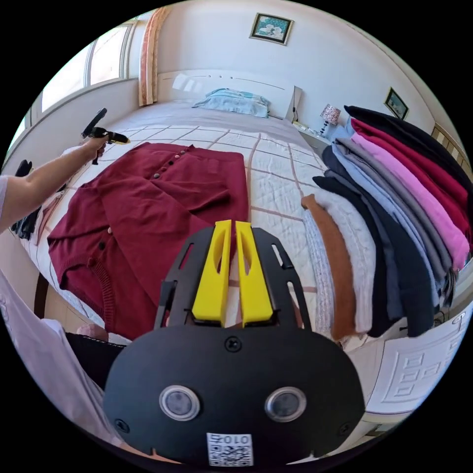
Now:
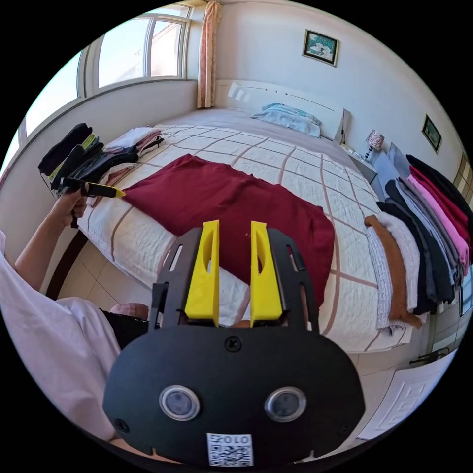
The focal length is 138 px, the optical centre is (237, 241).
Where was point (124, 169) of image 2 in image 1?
[55, 199]
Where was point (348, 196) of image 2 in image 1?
[284, 175]
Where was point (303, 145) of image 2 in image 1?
[241, 127]
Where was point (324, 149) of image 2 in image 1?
[267, 128]
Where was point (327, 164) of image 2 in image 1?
[265, 143]
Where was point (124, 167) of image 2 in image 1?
[53, 198]
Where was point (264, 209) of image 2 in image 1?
[150, 220]
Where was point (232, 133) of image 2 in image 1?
[160, 129]
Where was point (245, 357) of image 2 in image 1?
on the gripper
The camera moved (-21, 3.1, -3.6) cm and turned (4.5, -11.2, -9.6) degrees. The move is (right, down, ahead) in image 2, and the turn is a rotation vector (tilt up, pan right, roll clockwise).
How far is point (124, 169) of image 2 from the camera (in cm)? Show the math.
In image 1: (55, 199)
Lens distortion: too large to triangulate
Depth by eye ~ 44.3 cm
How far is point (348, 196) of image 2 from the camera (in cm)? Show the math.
In image 1: (284, 175)
Lens distortion: too large to triangulate
Depth by eye ~ 52.3 cm
